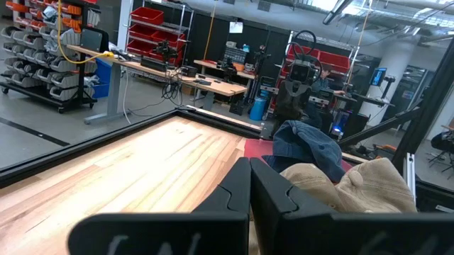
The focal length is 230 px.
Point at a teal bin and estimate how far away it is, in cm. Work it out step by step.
Location: (256, 115)
Edges: (255, 119), (260, 98)
Size in pixels = √((260 - 255)² + (119 - 98)²) = 22 px
Physical size ≈ 42.8 cm
Depth = focal length · physical size / size in pixels = 230 · 42.8 / 22 = 447.5 cm
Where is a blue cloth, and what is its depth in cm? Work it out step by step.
Location: (303, 145)
Edges: (273, 144), (341, 155)
Size in pixels = √((341 - 273)² + (155 - 144)²) = 69 px
Physical size ≈ 14.8 cm
Depth = focal length · physical size / size in pixels = 230 · 14.8 / 69 = 49.3 cm
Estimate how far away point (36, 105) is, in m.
2.691
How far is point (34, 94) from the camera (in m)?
2.654
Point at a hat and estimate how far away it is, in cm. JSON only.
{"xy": [371, 190], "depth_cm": 28.2}
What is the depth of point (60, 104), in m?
2.641
